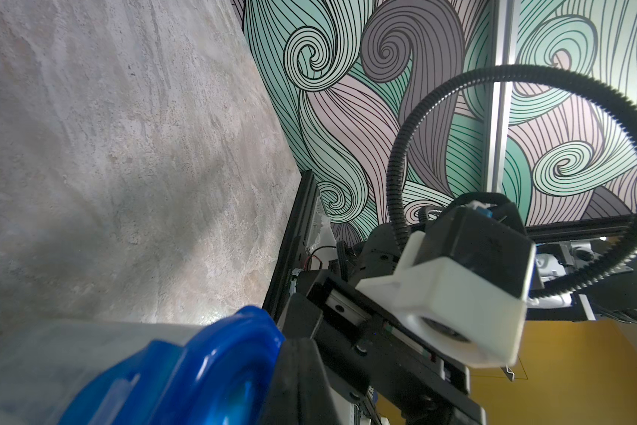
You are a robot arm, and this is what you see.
Question: In this wrist-cam shot, is the blue lid located at [124, 396] on the left or the right side of the fingers? Tell me briefly.
Answer: Hmm, left.

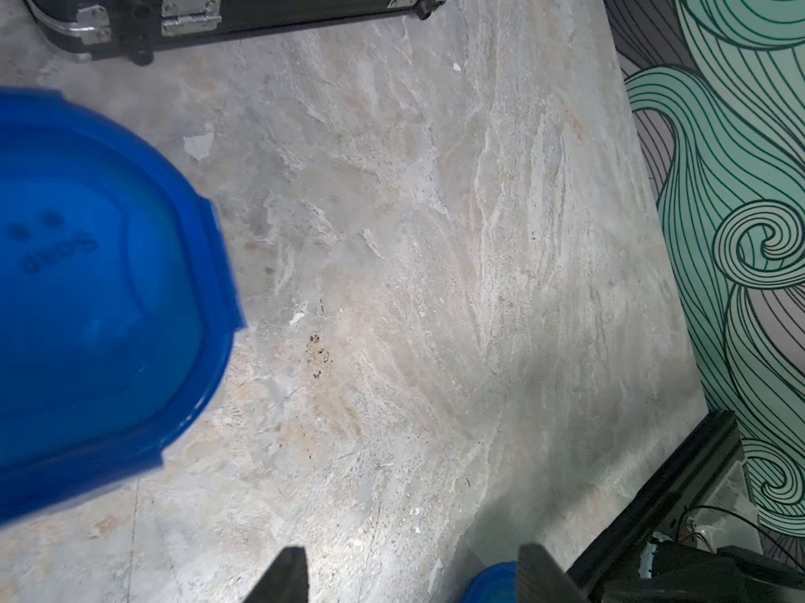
Question: In this wrist-cam shot, is the blue lid located at [51, 318] on the left or the right side of the fingers? Tell me briefly.
Answer: Hmm, left.

